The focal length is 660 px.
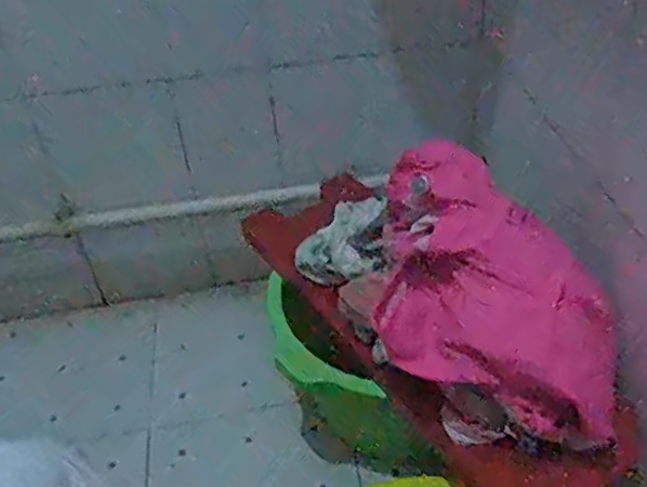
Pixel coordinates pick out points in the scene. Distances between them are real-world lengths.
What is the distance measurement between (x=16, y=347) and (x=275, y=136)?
498 millimetres

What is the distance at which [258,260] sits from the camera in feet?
3.507

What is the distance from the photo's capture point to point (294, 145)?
38.99 inches

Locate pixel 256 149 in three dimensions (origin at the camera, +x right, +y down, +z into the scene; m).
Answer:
(-0.097, -0.138, 0.980)

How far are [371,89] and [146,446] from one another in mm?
589

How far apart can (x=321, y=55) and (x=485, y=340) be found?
0.483 m

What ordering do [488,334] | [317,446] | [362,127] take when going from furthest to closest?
1. [362,127]
2. [317,446]
3. [488,334]

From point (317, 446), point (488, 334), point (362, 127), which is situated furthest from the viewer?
point (362, 127)

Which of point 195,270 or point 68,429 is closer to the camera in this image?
point 68,429

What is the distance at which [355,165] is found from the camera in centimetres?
101.7

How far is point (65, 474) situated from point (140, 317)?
1.926ft

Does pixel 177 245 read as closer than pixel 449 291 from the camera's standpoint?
No

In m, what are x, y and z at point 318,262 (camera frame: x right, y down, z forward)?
(-0.005, 0.022, 0.775)

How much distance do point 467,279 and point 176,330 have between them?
0.582 metres

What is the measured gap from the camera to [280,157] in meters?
0.998

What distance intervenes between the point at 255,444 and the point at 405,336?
37.5 centimetres

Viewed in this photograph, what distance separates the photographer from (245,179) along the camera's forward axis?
3.285 ft

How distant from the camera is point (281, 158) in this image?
3.280 ft

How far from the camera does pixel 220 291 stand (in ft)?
3.550

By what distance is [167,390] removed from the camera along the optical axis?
0.975m

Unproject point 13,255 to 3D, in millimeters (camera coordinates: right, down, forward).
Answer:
(-444, 18, 970)

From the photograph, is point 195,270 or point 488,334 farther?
point 195,270

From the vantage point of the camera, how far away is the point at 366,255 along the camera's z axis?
0.752 m
